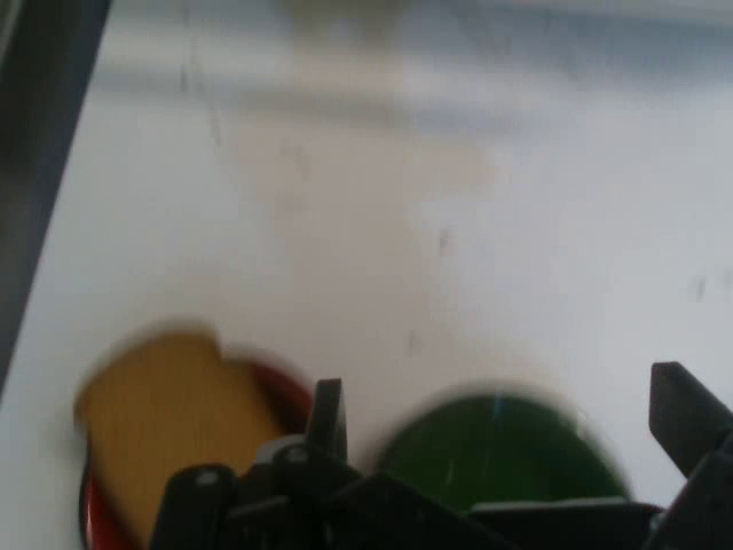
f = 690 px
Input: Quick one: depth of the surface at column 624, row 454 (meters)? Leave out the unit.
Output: 0.420
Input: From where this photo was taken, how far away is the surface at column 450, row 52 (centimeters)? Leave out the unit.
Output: 51.3
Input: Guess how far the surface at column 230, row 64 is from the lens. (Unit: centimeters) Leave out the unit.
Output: 51.4
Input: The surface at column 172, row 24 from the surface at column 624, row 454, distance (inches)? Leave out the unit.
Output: 17.2
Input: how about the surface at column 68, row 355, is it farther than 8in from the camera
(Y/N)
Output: Y
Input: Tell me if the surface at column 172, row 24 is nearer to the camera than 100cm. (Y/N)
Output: Y
